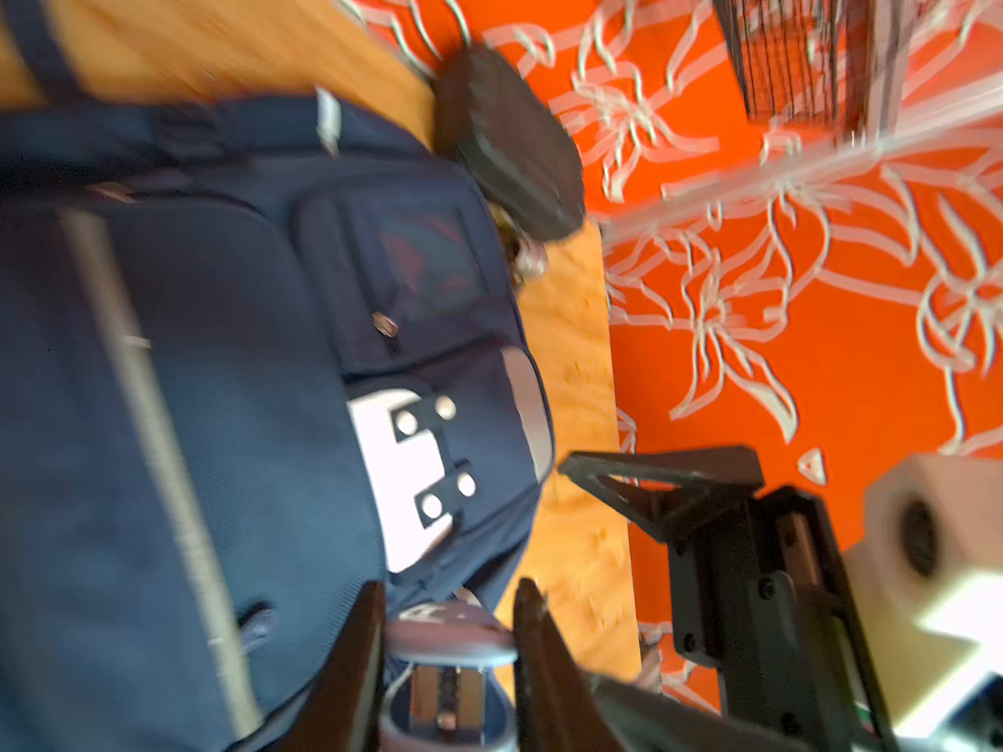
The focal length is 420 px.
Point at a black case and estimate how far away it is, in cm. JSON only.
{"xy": [501, 131], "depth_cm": 44.9}
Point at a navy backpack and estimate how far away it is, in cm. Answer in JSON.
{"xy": [192, 403], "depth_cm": 19.7}
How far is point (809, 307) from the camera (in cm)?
65.0
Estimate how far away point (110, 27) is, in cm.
25.5
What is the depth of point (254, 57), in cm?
32.3
